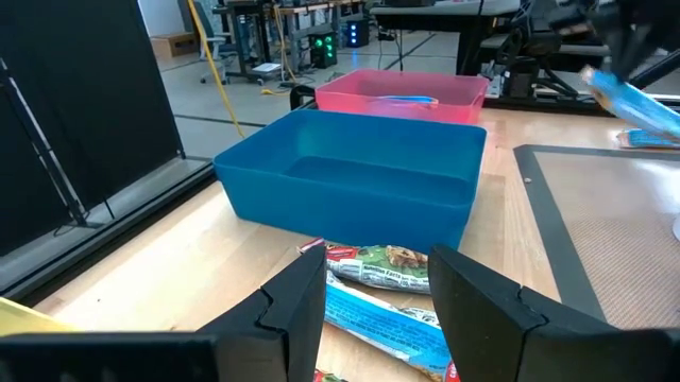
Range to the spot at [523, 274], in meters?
0.292 m

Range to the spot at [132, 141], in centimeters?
212.7 cm

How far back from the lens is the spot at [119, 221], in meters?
0.355 m

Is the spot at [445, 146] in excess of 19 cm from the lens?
yes

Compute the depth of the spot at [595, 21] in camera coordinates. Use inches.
15.3 in

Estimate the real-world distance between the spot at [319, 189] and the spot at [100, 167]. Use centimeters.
213.6 cm

